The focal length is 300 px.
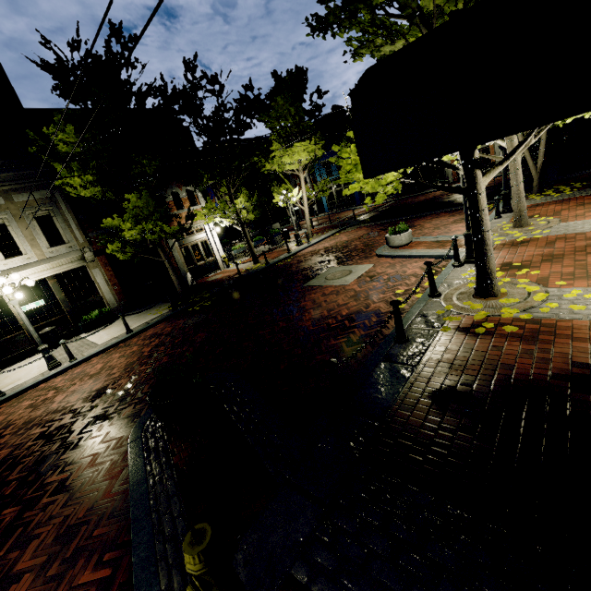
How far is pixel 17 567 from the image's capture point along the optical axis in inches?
143

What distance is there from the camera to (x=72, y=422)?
663 cm

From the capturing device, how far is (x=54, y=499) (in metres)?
4.54

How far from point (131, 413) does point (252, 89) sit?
688 inches

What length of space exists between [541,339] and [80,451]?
26.7 feet

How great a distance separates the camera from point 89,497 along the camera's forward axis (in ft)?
14.3

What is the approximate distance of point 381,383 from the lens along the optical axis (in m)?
4.59

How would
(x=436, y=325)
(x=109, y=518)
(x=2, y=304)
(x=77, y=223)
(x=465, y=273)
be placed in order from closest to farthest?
(x=109, y=518) < (x=436, y=325) < (x=465, y=273) < (x=2, y=304) < (x=77, y=223)

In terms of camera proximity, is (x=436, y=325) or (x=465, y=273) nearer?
(x=436, y=325)

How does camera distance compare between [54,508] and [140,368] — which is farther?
[140,368]

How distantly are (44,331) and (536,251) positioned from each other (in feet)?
58.6

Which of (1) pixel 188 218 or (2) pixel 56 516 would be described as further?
(1) pixel 188 218

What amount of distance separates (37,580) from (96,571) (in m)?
0.78

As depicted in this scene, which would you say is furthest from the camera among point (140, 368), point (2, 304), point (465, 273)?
point (2, 304)

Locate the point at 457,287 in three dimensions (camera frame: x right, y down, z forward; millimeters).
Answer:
(3798, -184, 6926)

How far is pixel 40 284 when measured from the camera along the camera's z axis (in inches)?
514

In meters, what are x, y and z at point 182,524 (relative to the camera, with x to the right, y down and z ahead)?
(-1.29, 2.60, 3.36)

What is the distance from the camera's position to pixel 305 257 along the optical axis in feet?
54.1

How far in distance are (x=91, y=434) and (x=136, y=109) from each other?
11.2 meters

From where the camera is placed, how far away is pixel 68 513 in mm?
4180

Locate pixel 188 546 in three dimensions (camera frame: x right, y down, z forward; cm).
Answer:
(-76, 179, 212)

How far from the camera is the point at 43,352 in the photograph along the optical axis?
10.1 m

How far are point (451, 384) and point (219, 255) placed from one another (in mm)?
17738
